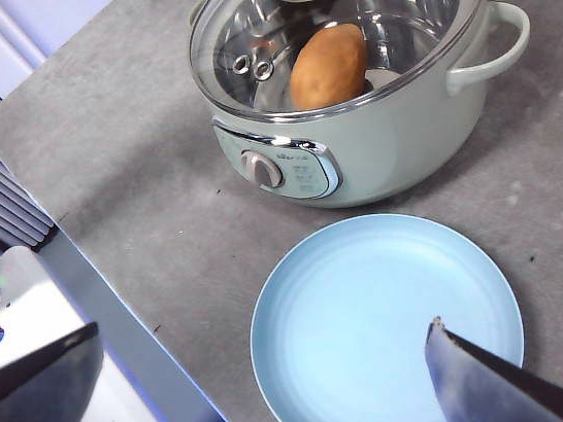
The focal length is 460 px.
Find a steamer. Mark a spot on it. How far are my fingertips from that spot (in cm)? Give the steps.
Where the fingertips would meet: pixel (265, 335), depth ≈ 13.4 cm
Steamer: pixel (361, 114), depth ≈ 32.2 cm
Forward = object depth - fingertip depth = 32.2 - 13.4 = 18.8 cm
Right of the fingertips ≈ 6.6 cm
Down from the fingertips ≈ -11.7 cm
Straight-line distance = √(forward² + right² + down²) = √(18.8² + 6.6² + (-11.7)²) = 23.1 cm
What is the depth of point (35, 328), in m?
0.504
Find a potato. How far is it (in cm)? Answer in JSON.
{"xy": [329, 67], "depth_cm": 38.6}
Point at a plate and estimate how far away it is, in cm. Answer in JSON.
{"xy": [387, 341], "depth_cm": 36.3}
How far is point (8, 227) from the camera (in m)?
1.541
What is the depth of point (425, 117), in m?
0.340
